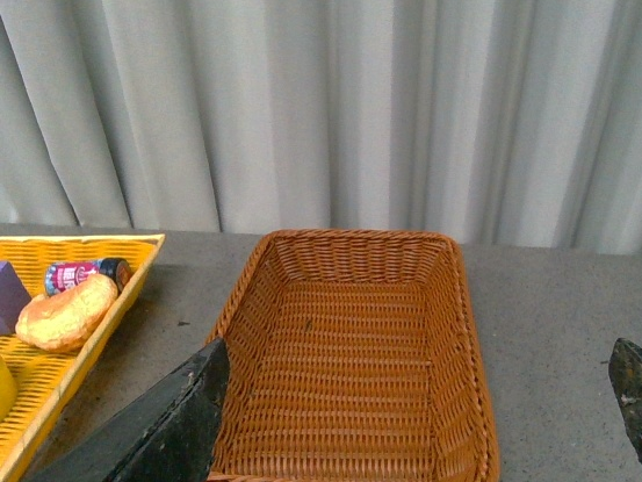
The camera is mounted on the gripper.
end effector move to the brown basket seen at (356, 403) (L/R, U/D, F/B): 2 centimeters to the left; 27 centimeters down; 22 centimeters forward
